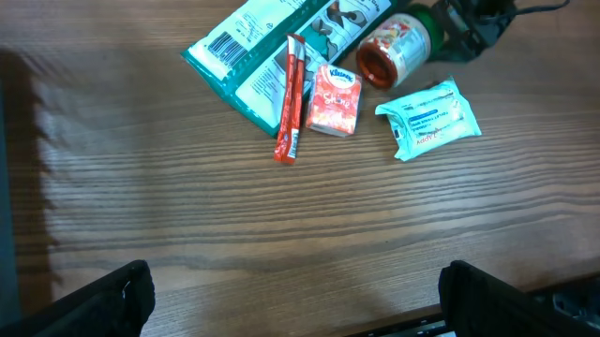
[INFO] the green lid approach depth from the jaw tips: 30 centimetres.
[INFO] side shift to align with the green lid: Right by 15 centimetres.
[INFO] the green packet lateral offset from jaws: Left by 7 centimetres.
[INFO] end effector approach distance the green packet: 29 centimetres.
